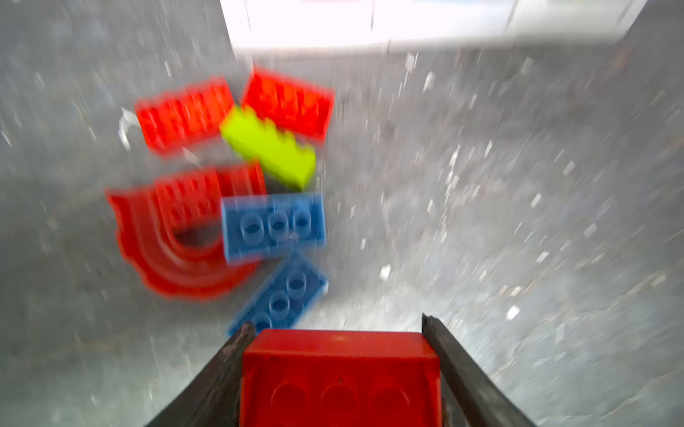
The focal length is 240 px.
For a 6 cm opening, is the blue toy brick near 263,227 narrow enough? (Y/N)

Y.

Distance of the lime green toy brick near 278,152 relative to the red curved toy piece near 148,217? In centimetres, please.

Approx. 9.5 cm.

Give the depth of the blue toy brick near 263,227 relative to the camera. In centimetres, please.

Approx. 15.2 cm.

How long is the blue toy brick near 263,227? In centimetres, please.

Approx. 6.4 cm.

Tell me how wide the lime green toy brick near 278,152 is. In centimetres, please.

Approx. 2.4 cm.

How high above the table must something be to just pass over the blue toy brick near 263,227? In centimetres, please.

Approx. 4.2 cm.

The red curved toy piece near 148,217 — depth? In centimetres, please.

Approx. 15.9 cm.

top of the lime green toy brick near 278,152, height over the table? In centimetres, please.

Approx. 3.1 cm.

